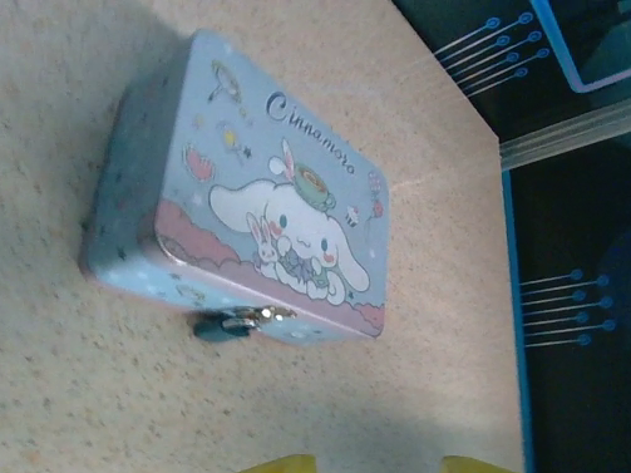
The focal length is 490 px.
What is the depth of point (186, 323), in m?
0.295
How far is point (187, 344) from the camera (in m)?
0.294
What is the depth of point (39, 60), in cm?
25.0
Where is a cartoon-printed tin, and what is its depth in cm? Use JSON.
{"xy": [236, 203], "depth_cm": 24.5}
